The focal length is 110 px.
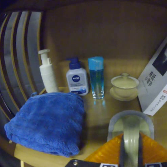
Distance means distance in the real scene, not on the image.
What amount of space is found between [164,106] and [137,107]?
0.270 feet

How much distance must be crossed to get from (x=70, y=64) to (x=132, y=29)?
0.224 meters

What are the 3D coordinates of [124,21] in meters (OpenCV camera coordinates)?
(0.100, -0.224, 0.277)

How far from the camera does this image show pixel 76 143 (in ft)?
0.532

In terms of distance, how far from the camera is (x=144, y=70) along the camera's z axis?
0.325 metres

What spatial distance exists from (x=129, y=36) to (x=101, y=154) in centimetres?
35.1

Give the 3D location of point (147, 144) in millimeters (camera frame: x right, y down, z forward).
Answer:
(60, 74, 83)

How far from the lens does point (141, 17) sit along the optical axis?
0.835 feet

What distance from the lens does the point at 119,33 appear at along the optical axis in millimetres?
300

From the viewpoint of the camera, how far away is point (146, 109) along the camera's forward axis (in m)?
0.219

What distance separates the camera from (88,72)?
0.370 meters

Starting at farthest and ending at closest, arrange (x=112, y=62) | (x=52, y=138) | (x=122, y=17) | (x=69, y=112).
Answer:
(x=112, y=62)
(x=122, y=17)
(x=69, y=112)
(x=52, y=138)

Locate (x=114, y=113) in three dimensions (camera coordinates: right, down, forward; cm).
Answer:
(7.6, 8.9, 26.0)

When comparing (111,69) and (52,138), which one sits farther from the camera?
(111,69)

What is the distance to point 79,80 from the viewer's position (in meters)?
0.332

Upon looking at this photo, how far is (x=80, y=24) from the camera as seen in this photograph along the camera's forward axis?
0.310 metres

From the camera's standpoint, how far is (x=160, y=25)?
24.9 cm

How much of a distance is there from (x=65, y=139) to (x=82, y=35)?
1.051 feet

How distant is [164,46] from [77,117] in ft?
1.095

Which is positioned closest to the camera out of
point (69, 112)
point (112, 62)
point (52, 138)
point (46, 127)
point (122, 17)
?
point (52, 138)

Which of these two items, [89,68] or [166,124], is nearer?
[166,124]

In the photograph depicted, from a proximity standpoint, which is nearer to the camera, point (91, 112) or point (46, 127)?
point (46, 127)

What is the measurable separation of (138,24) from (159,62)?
16.0 cm
